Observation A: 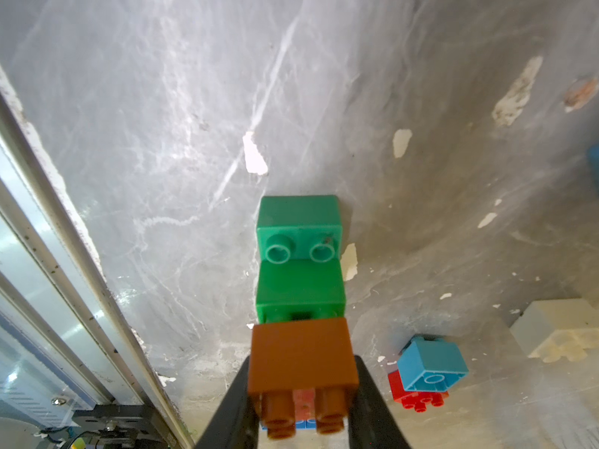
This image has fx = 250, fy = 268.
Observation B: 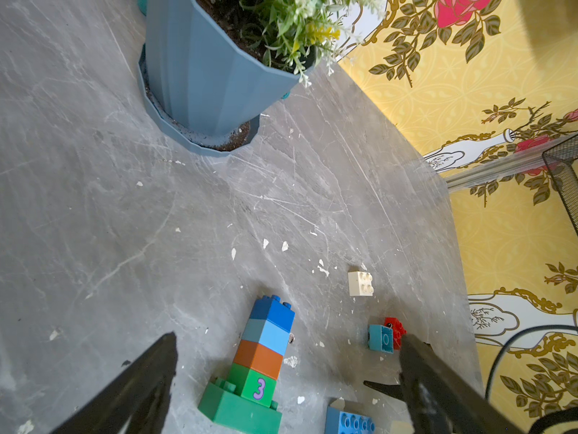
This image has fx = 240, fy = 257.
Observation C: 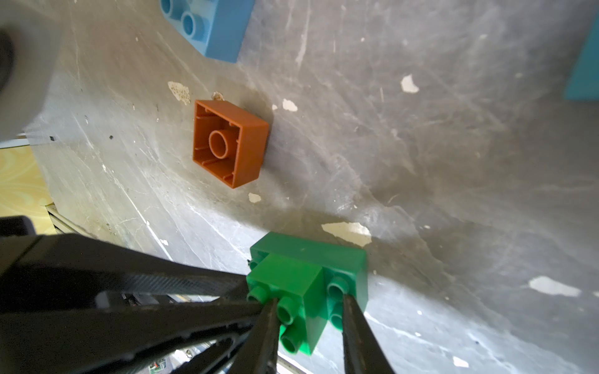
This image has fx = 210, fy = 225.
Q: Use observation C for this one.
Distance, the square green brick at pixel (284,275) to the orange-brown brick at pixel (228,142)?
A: The distance of the square green brick at pixel (284,275) from the orange-brown brick at pixel (228,142) is about 6.2cm.
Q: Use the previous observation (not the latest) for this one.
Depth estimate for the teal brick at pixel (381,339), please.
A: The estimated depth of the teal brick at pixel (381,339) from the camera is 34.9cm.
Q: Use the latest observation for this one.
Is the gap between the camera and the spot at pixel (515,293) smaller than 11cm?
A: Yes
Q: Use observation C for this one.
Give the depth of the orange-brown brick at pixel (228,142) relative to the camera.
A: Relative to the camera, the orange-brown brick at pixel (228,142) sits at a depth of 9.8cm.
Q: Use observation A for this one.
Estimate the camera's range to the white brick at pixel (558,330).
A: The depth of the white brick at pixel (558,330) is 14.2cm.
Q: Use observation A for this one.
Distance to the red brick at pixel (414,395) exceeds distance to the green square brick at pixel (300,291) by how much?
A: Behind the green square brick at pixel (300,291), at a greater camera distance, sits the red brick at pixel (414,395), by 10.7cm.
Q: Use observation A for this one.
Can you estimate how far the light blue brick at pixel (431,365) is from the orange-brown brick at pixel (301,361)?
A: distance from the orange-brown brick at pixel (301,361) to the light blue brick at pixel (431,365) is roughly 13.0cm
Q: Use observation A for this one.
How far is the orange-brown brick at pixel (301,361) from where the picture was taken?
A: In camera coordinates, the orange-brown brick at pixel (301,361) has a depth of 7.5cm.
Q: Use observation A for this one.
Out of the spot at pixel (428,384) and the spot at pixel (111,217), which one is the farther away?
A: Of the spot at pixel (428,384) and the spot at pixel (111,217), the more distant from the viewpoint is the spot at pixel (428,384).
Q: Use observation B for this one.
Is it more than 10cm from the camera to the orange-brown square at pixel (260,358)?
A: Yes
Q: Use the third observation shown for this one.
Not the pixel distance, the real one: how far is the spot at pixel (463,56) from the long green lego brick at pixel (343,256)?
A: The spot at pixel (463,56) and the long green lego brick at pixel (343,256) are 7.7cm apart.
